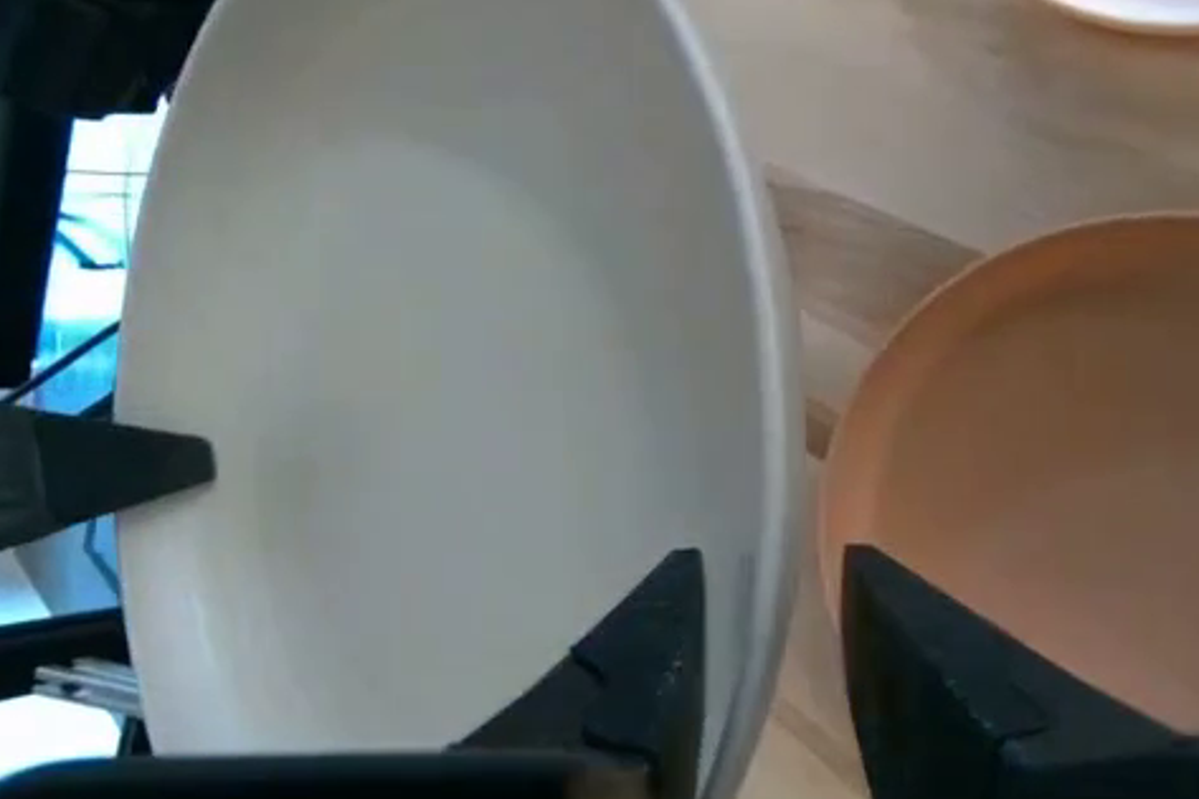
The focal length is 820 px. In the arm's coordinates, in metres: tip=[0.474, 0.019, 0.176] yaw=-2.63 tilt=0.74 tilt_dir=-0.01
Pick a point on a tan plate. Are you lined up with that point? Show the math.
Tan plate: at (1167, 440)
Going straight down, the gripper lands at: (778, 582)
Error right in the picture ≈ 0.019 m
Error up in the picture ≈ 0.017 m
Picture right, in the arm's axes = (cos(yaw), sin(yaw)) = (cos(-2.63), sin(-2.63)) = (-0.872, -0.490)
Picture up, in the arm's axes = (-sin(yaw), cos(yaw)) = (0.490, -0.872)
Move = error right · picture right + error up · picture up = 0.019 · (-0.872, -0.490) + 0.017 · (0.490, -0.872) = (-0.008, -0.024) m
New position = tip + move = (0.474, 0.019) + (-0.008, -0.024) = (0.466, -0.005) m
Distance to move = √((-0.008)² + (-0.024)²) = 0.025 m
Lined up (within 0.02 m)? 0.025 ≥ 0.02, so no
